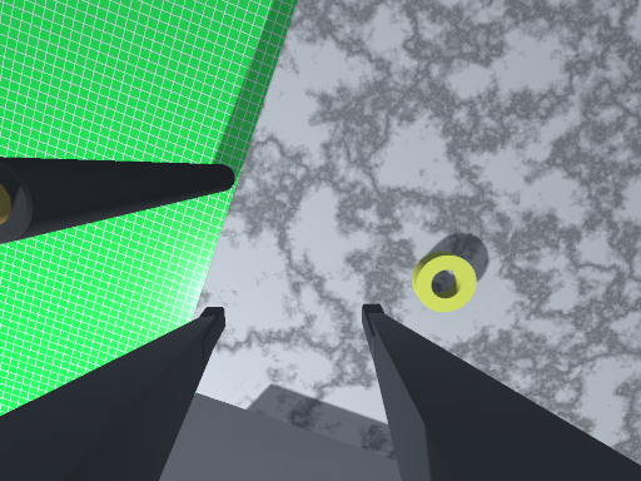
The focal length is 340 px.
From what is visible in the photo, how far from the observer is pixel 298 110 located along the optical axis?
347mm

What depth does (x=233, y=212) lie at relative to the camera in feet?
1.210

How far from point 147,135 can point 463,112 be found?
108.2cm

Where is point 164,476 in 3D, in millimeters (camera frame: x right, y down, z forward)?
(-265, 401, 583)

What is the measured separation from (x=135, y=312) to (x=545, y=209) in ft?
4.312

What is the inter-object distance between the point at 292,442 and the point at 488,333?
1.820 feet

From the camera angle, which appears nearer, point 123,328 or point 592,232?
point 592,232

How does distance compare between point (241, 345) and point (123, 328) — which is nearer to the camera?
point (241, 345)

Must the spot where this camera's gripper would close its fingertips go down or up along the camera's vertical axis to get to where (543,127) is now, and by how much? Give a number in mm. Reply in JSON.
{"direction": "up", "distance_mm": 146}

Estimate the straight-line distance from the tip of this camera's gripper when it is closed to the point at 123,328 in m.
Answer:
1.371

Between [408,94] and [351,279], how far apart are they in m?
0.201

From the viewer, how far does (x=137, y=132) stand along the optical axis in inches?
44.39

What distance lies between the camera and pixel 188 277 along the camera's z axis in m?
1.230

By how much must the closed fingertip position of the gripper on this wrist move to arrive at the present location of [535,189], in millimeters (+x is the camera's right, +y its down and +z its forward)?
(237, -85, 216)

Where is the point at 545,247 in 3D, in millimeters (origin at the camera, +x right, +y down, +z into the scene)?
(245, 7, 374)

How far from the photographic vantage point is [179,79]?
3.585 ft

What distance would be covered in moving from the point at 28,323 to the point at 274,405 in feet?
4.402

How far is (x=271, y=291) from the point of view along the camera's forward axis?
387 mm

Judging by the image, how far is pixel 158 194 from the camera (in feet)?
2.052

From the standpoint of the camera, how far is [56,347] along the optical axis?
1292 millimetres

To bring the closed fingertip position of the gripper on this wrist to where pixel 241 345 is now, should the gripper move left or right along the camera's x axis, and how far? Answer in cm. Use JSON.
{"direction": "left", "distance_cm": 8.2}

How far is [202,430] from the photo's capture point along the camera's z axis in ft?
2.290

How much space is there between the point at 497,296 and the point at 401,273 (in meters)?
0.112

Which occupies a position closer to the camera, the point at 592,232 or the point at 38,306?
the point at 592,232

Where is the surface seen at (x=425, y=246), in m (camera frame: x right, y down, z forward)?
(0.114, 0.006, 0.375)
